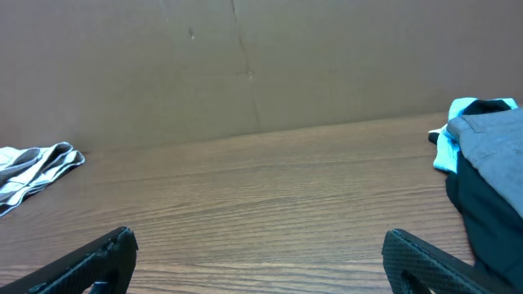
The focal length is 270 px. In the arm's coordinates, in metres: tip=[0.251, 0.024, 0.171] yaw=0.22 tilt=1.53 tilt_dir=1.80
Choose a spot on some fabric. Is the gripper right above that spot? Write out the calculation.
Fabric: at (493, 220)
Where the gripper would land: below the picture
Gap right in the picture ≈ 0.215 m
Gap up in the picture ≈ 0.137 m
Picture right, in the arm's axes = (cos(yaw), sin(yaw)) = (cos(0.22), sin(0.22)) = (0.976, 0.218)
Picture up, in the arm's axes = (-sin(yaw), cos(yaw)) = (-0.218, 0.976)
Move = gap right * picture right + gap up * picture up = 0.215 * (0.976, 0.218) + 0.137 * (-0.218, 0.976) = (0.180, 0.181) m
New position = tip + move = (0.251, 0.024) + (0.180, 0.181) = (0.431, 0.205) m
Distance to move = sqrt(0.180^2 + 0.181^2) = 0.255 m
Lined up (within 0.02 m)? 0.255 >= 0.02, so no
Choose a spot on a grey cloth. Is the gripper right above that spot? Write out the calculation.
Grey cloth: at (487, 134)
Where the gripper would land: below the picture
Gap right in the picture ≈ 0.302 m
Gap up in the picture ≈ 0.271 m
Picture right, in the arm's axes = (cos(yaw), sin(yaw)) = (cos(0.22), sin(0.22)) = (0.976, 0.218)
Picture up, in the arm's axes = (-sin(yaw), cos(yaw)) = (-0.218, 0.976)
Move = gap right * picture right + gap up * picture up = 0.302 * (0.976, 0.218) + 0.271 * (-0.218, 0.976) = (0.236, 0.330) m
New position = tip + move = (0.251, 0.024) + (0.236, 0.330) = (0.487, 0.354) m
Distance to move = sqrt(0.236^2 + 0.330^2) = 0.406 m
Lined up (within 0.02 m)? 0.406 >= 0.02, so no
